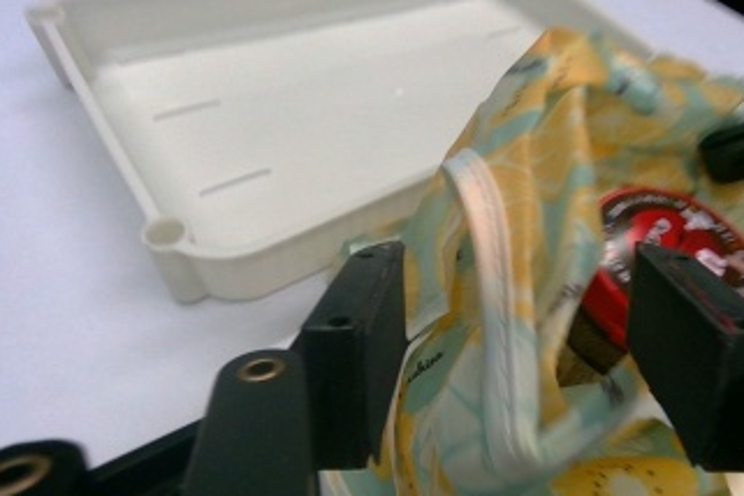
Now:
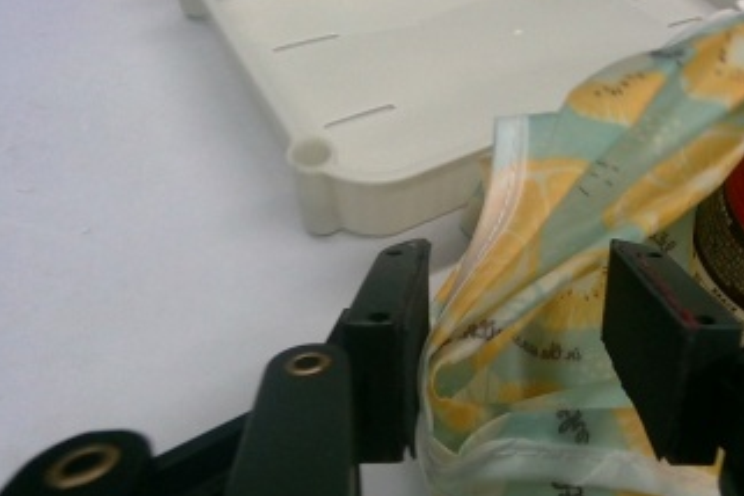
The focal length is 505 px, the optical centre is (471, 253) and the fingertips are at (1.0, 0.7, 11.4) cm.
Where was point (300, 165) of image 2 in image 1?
[152, 244]
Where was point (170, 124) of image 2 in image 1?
[39, 197]
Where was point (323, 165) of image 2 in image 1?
[176, 243]
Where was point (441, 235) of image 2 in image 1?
[310, 294]
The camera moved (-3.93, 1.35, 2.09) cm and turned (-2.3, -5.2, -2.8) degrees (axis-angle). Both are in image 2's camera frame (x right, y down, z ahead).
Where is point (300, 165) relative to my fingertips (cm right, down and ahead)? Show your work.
Match in image 1: (152, 244)
Lens distortion: small
Without the rotation = (152, 244) rotated by (2.3, 5.2, 2.8) degrees = (213, 211)
Disparity in x = 213 - 300 = -87 px
Pixels from centre = 213 - 471 = -258 px
Depth = (focal length * move right - pixels from centre * move ahead) / disparity = (505 * (-3.93) - (-258) * 2.09) / (-87) = (-1984.65 - (-539.22)) / (-87) = -1445.43 / (-87) = 16.6 cm
Right of the camera = (x - centre x) * depth / focal length = (300 - 471) * 16.6 / 505 = -5.6 cm
Down from the camera = (y - centre y) * depth / focal length = (165 - 253) * 16.6 / 505 = -2.9 cm
Offset = (right, down, depth) - fingertips = (-5.6, -2.9, 16.6) - (1.0, 0.7, 11.4) = (-6.6, -3.6, 5.2) cm
Between the fingers? no
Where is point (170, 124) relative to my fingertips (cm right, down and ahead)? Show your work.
Match in image 1: (39, 197)
Lens distortion: small
Without the rotation = (39, 197) rotated by (2.3, 5.2, 2.8) degrees = (114, 162)
Disparity in x = 114 - 170 = -56 px
Pixels from centre = 114 - 471 = -357 px
Depth = (focal length * move right - pixels from centre * move ahead) / disparity = (505 * (-3.93) - (-357) * 2.09) / (-56) = (-1984.65 - (-746.13)) / (-56) = -1238.52 / (-56) = 22.1 cm
Right of the camera = (x - centre x) * depth / focal length = (170 - 471) * 22.1 / 505 = -13.2 cm
Down from the camera = (y - centre y) * depth / focal length = (124 - 253) * 22.1 / 505 = -5.6 cm
Offset = (right, down, depth) - fingertips = (-13.2, -5.6, 22.1) - (1.0, 0.7, 11.4) = (-14.2, -6.3, 10.7) cm
Between the fingers? no
